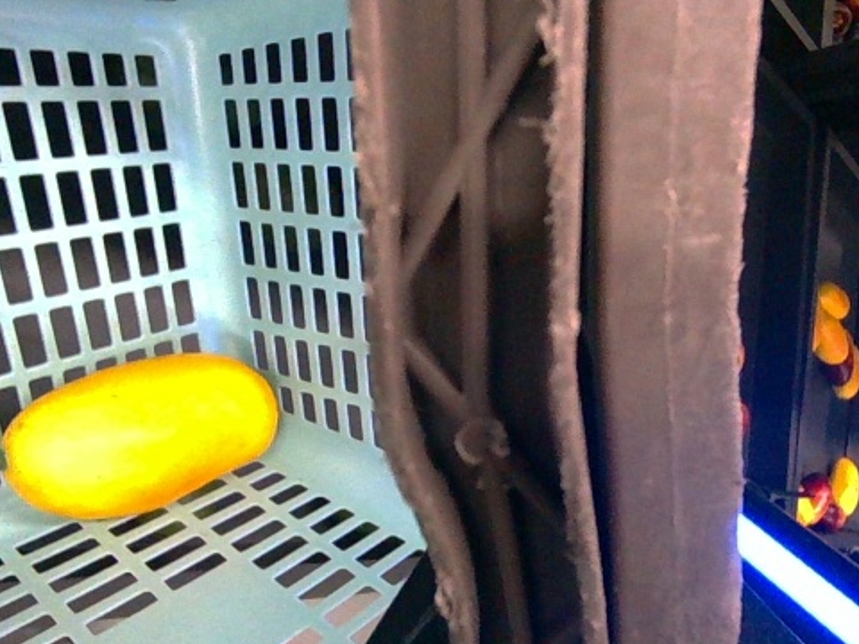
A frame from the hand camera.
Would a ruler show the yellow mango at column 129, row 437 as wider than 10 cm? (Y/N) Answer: N
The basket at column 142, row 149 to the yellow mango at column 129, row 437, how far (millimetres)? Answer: 123 mm
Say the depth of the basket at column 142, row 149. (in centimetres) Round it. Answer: 30 cm
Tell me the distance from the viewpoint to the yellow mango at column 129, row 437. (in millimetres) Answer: 277 mm
